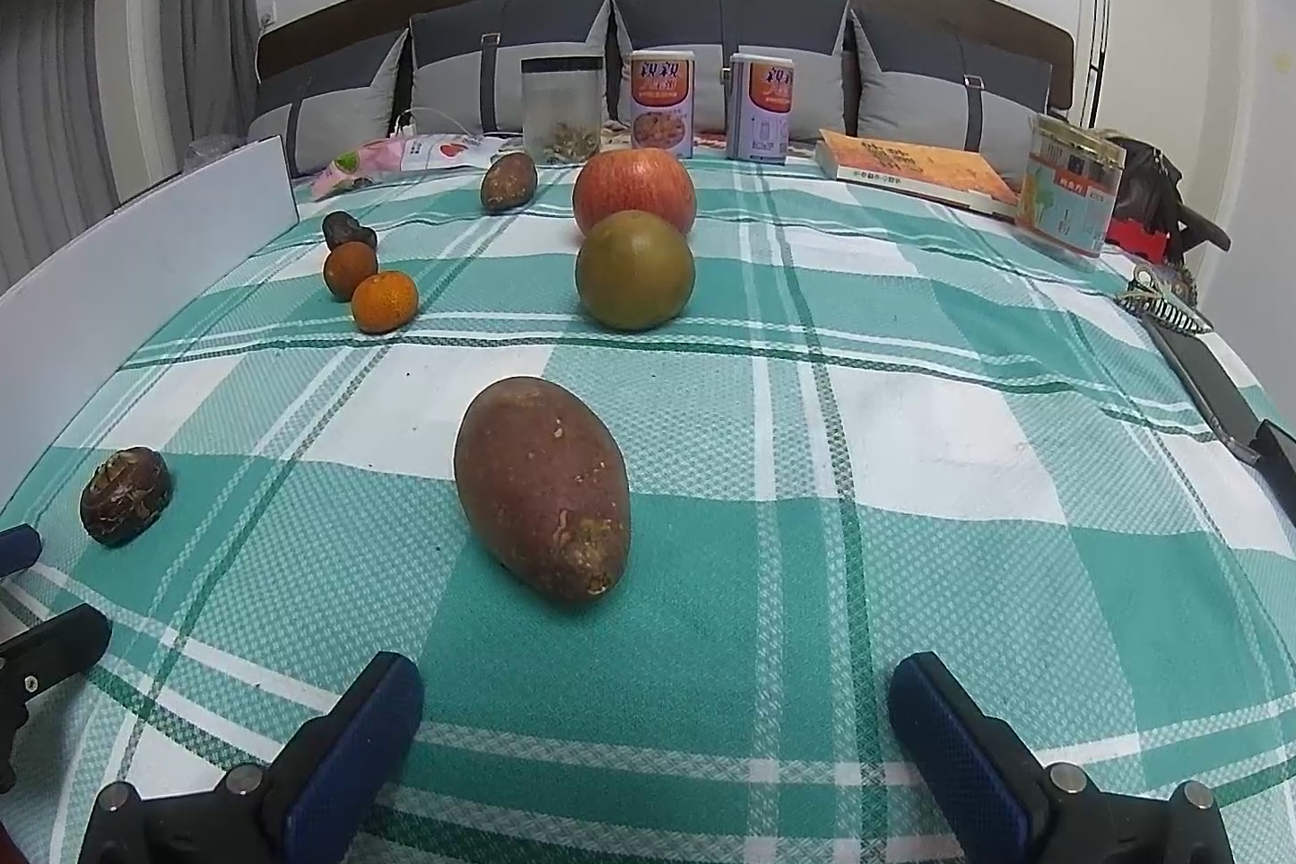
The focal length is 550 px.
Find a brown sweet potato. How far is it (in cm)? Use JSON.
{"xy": [543, 488], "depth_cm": 10.9}
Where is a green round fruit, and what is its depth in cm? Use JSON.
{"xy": [635, 269], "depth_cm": 19.3}
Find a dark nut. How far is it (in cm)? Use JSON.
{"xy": [348, 228], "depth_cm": 28.4}
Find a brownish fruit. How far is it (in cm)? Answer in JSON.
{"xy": [508, 181], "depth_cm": 33.5}
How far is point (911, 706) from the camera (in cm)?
9.5
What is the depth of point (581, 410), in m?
0.125
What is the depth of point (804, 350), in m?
0.206
